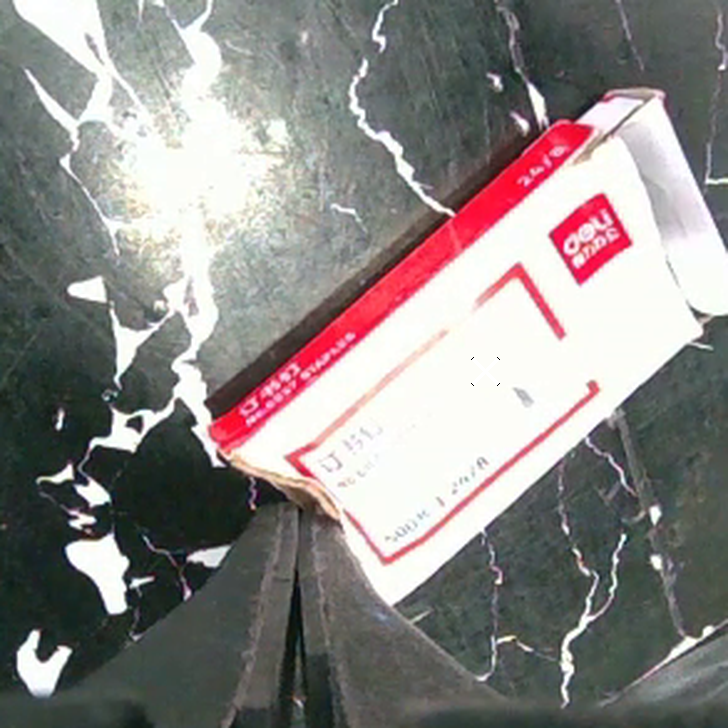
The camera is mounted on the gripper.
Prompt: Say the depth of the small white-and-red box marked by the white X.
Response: approx. 13.8 cm

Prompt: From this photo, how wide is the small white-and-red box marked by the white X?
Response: approx. 3.8 cm

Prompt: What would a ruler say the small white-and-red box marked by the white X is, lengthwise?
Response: approx. 7.0 cm

